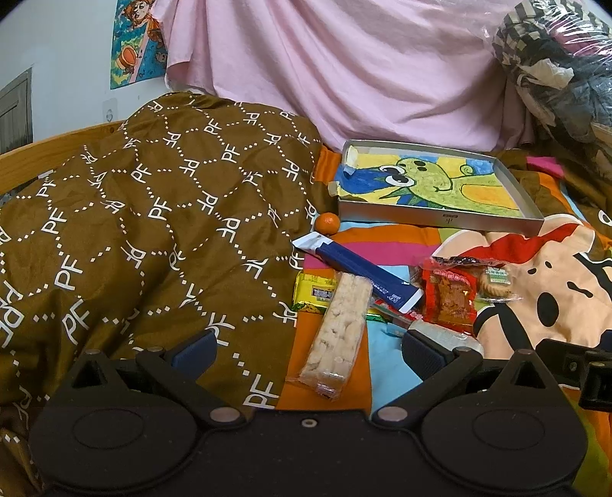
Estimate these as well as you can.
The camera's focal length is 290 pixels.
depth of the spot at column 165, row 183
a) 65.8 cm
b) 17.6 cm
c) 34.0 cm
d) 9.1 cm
c
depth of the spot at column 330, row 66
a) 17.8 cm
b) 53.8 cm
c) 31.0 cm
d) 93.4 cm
b
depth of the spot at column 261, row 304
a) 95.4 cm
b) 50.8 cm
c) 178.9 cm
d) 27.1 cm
d
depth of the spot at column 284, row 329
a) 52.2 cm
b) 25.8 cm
b
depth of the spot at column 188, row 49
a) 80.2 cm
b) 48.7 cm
b
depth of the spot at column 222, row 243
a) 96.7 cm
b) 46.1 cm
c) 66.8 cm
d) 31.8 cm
d
